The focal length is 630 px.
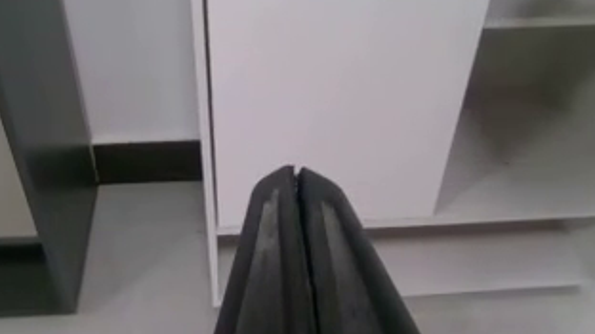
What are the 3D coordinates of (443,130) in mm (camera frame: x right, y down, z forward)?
(154, -37, 683)

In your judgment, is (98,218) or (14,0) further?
(98,218)

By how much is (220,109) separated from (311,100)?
3.65 inches

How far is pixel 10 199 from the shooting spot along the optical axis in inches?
26.05

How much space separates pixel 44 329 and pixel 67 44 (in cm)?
38.1

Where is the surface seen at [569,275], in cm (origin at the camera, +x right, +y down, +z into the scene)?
(36.5, 14.8, 86.2)

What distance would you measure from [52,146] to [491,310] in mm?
613

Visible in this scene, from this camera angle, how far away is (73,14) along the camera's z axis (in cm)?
83.8

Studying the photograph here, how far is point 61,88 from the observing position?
801 millimetres

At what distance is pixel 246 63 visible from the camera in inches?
23.83

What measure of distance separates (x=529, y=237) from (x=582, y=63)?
24.8 cm

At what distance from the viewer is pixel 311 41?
601 millimetres

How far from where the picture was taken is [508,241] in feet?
2.956

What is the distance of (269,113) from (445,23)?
0.187 metres

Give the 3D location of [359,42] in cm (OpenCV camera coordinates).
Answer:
(5.7, -11.6, 60.9)

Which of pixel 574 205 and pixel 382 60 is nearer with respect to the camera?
pixel 382 60

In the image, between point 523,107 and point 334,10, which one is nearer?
point 334,10

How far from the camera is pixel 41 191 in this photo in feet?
2.230

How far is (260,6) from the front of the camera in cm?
57.3

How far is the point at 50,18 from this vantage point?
764 mm

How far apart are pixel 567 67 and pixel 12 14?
29.11 inches
